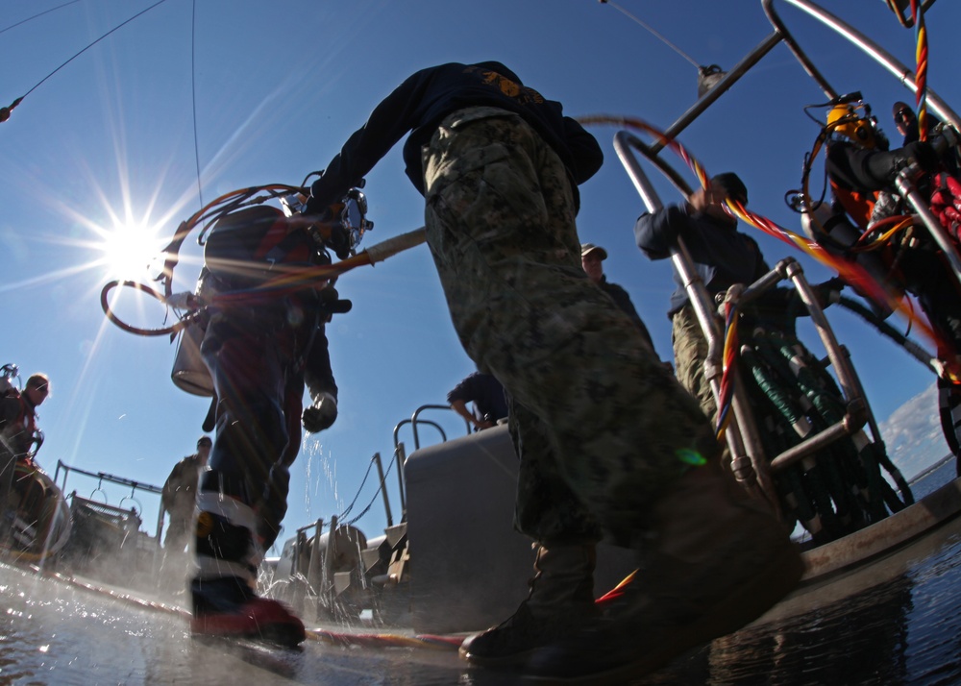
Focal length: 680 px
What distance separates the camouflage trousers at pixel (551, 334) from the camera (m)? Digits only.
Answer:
1.22
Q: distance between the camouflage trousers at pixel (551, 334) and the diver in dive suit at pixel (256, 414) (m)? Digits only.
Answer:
1.47
